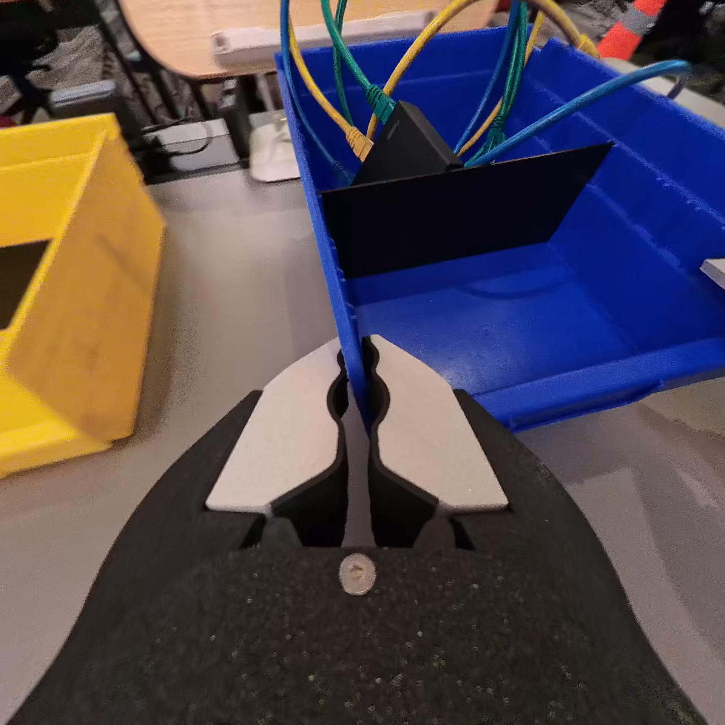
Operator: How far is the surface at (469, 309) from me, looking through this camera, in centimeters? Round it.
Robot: Maybe 23 centimeters.
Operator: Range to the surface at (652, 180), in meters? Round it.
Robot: It's 0.18 meters away.
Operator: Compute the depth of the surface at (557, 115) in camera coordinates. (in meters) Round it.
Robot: It's roughly 0.17 meters from the lens.
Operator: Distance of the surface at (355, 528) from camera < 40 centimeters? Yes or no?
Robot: Yes.
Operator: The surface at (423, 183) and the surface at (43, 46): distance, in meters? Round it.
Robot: Around 3.10 meters, point to point.
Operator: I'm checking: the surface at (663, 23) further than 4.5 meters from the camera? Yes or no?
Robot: No.
